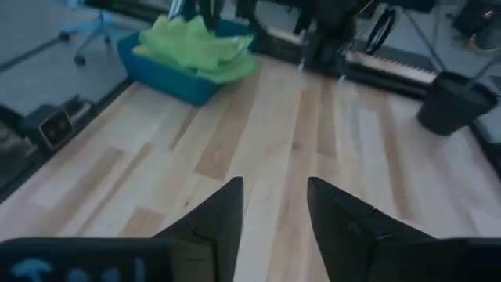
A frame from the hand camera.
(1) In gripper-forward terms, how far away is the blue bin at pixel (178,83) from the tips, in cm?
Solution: Approx. 36.0 centimeters
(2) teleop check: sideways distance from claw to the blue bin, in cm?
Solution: Left: 14.1 centimeters
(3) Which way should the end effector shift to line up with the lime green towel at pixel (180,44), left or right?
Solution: Left
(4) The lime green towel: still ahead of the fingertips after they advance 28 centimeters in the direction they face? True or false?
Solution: True
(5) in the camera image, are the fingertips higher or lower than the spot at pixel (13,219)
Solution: Higher
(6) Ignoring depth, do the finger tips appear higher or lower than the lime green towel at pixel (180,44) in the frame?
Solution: Lower
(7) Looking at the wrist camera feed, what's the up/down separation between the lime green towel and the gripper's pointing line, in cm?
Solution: Up: 6.2 centimeters
